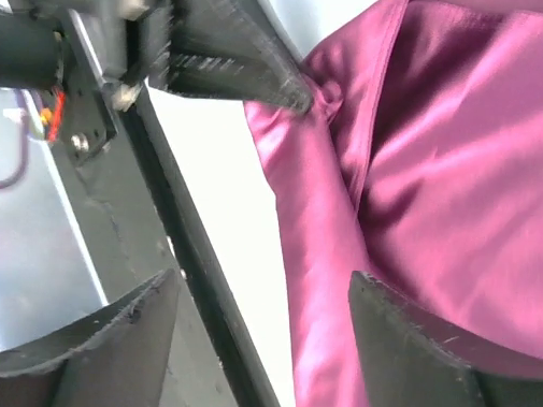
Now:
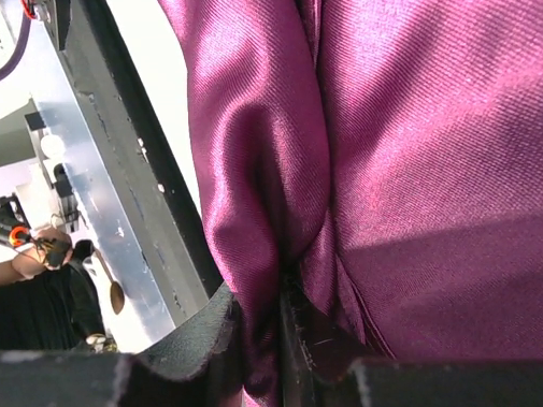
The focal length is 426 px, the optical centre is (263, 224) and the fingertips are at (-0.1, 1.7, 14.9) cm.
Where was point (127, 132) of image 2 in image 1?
[150, 235]
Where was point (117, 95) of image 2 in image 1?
[152, 207]
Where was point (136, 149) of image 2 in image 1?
[159, 246]
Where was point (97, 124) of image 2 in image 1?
[104, 224]
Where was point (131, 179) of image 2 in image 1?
[137, 270]
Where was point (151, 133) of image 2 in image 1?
[177, 239]
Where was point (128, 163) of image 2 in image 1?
[137, 257]
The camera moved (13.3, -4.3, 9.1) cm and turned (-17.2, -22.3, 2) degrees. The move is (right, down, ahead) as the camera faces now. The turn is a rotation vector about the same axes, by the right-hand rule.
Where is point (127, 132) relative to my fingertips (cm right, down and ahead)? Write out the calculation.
Same point in image 1: (150, 235)
Lens distortion: small
Corrected for the turn = (150, 235) rotated by (17.2, 22.3, -2) degrees = (317, 105)
Parallax in x = 317 − 127 = 190 px
Pixels from centre = 317 − 263 = 54 px
Depth = (focal length × move right − pixels from centre × move ahead) / parallax = (426 × 13.3 − 54 × 9.1) / 190 = (5665.8 − 491.4) / 190 = 5174.4 / 190 = 27.2 cm
Right of the camera = (x − centre x) × depth / focal length = (127 − 263) × 27.2 / 426 = -8.7 cm
Down from the camera = (y − centre y) × depth / focal length = (132 − 224) × 27.2 / 426 = -5.9 cm
Offset = (right, down, depth) − fingertips = (-8.7, -5.9, 27.2) − (-0.1, 1.7, 14.9) = (-8.6, -7.6, 12.3) cm
Would closing now pinch that exact spot? no
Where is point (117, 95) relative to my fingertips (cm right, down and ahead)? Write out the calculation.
Same point in image 1: (152, 207)
Lens distortion: small
Corrected for the turn = (152, 207) rotated by (17.2, 22.3, -2) degrees = (317, 75)
Parallax in x = 317 − 117 = 200 px
Pixels from centre = 317 − 263 = 54 px
Depth = (focal length × move right − pixels from centre × move ahead) / parallax = (426 × 13.3 − 54 × 9.1) / 200 = (5665.8 − 491.4) / 200 = 5174.4 / 200 = 25.9 cm
Right of the camera = (x − centre x) × depth / focal length = (117 − 263) × 25.9 / 426 = -8.9 cm
Down from the camera = (y − centre y) × depth / focal length = (95 − 224) × 25.9 / 426 = -7.8 cm
Offset = (right, down, depth) − fingertips = (-8.9, -7.8, 25.9) − (-0.1, 1.7, 14.9) = (-8.8, -9.5, 11.0) cm
Would closing now pinch that exact spot? no
